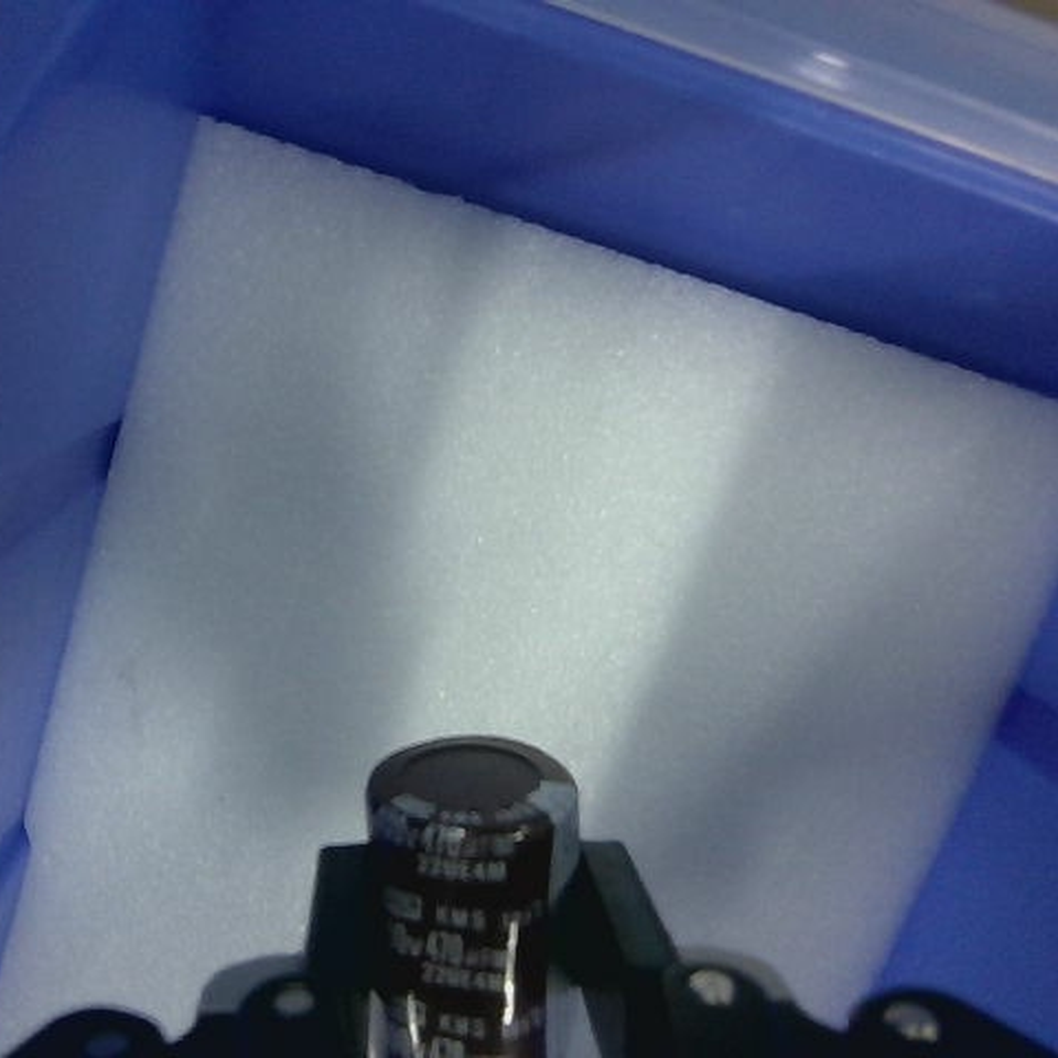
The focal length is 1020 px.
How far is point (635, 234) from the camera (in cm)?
18.9
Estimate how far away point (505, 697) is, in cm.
21.7
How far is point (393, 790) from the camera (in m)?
0.140
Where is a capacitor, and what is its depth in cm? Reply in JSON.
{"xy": [474, 843], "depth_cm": 12.9}
